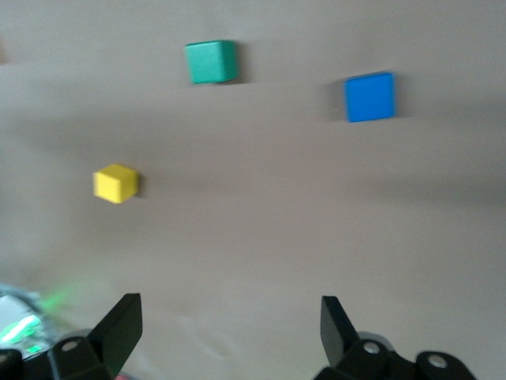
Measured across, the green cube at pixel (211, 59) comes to 6 cm.
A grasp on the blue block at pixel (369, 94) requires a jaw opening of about 5 cm.
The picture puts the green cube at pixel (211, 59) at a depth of 39 cm.
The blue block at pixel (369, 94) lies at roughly 34 cm from the camera.
